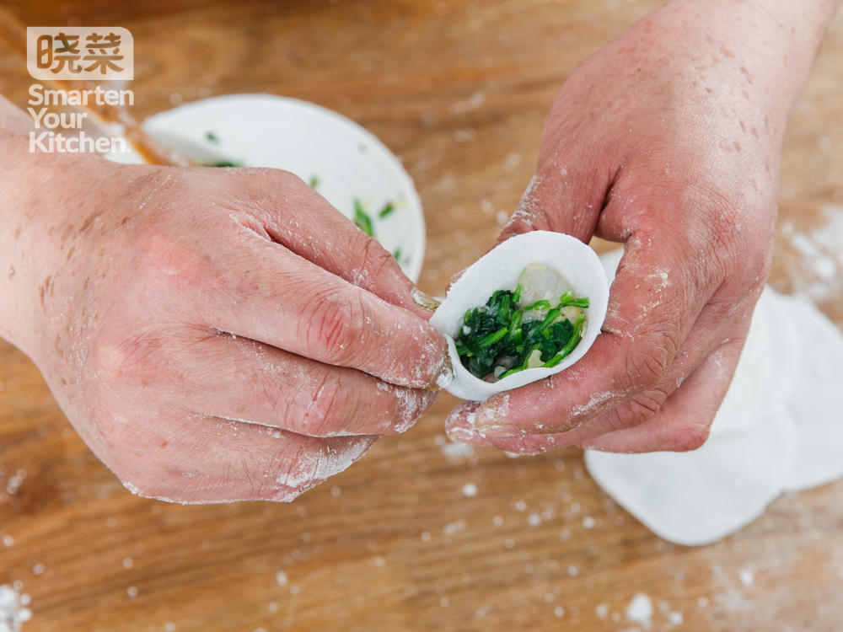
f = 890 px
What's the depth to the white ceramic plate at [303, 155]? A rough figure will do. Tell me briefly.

0.44 m.

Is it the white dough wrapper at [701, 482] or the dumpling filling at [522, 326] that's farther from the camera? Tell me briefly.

The white dough wrapper lies farther out.

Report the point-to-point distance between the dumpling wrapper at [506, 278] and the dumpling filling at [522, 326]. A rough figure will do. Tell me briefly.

Best guess: 0.02 m.

